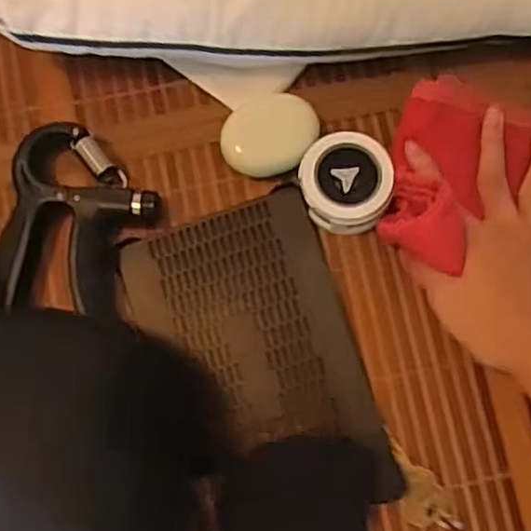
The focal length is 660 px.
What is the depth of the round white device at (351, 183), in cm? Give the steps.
Opposite edges: (345, 130), (345, 235)
Real size: about 6.8 cm
Apparent size = 235 - 130 = 105 px
Depth = focal length * real size / apparent size = 660 * 6.8 / 105 = 42.7 cm
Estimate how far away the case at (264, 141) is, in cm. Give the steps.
Opposite edges: (220, 135), (319, 135)
Real size: about 6.6 cm
Apparent size = 319 - 220 = 99 px
Depth = focal length * real size / apparent size = 660 * 6.6 / 99 = 44.0 cm
